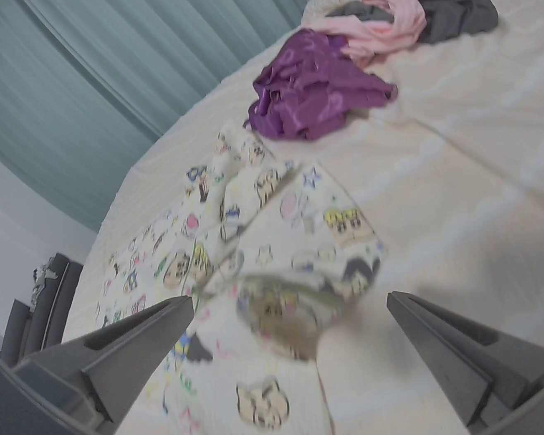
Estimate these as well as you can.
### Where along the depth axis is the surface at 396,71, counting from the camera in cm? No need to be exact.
23 centimeters

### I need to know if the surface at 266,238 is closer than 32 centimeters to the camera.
yes

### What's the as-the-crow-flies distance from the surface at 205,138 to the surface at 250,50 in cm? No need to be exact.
107 centimeters

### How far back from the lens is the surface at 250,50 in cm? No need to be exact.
117 centimeters

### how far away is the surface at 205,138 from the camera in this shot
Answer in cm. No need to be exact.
57 centimeters

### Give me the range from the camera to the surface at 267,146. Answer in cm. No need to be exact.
32 centimeters

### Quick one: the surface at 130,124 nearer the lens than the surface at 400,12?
no

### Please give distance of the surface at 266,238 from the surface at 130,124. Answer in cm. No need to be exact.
174 centimeters

